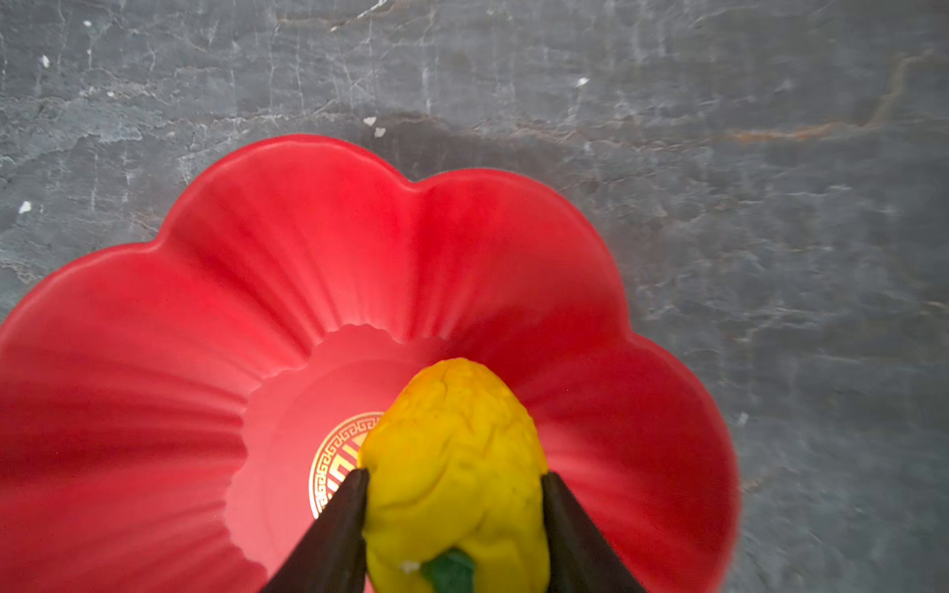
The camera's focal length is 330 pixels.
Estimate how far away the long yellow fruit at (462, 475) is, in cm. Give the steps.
Physical span ≈ 4.2 cm
Edge pixels: (370, 477), (542, 475)
Span in pixels = sqrt((542 - 370)^2 + (477 - 475)^2) = 172 px
Depth = focal length * physical span / span in pixels = 330 * 4.2 / 172 = 8.1 cm
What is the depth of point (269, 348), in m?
0.142
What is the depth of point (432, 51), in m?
0.170
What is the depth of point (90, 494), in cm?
11.9
